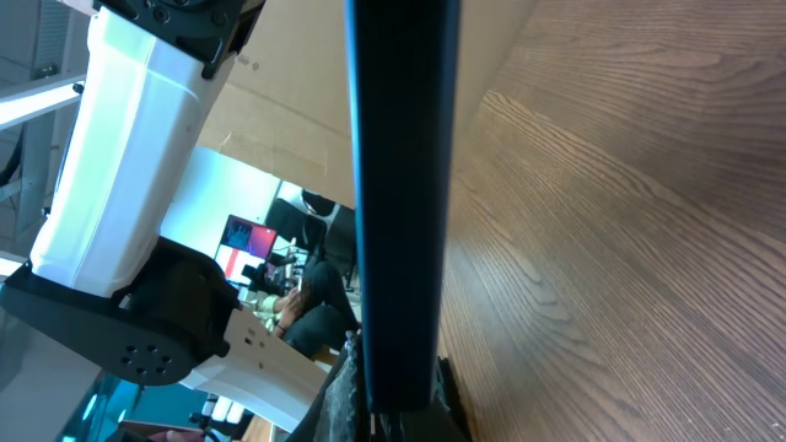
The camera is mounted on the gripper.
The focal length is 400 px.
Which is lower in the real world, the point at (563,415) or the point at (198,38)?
The point at (563,415) is lower.
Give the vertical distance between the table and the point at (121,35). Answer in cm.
It's 42.1 cm up.
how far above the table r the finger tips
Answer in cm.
I'd estimate 29.4 cm.
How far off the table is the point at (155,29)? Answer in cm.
Its height is 40.8 cm.
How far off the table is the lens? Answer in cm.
The camera is at 33.4 cm.
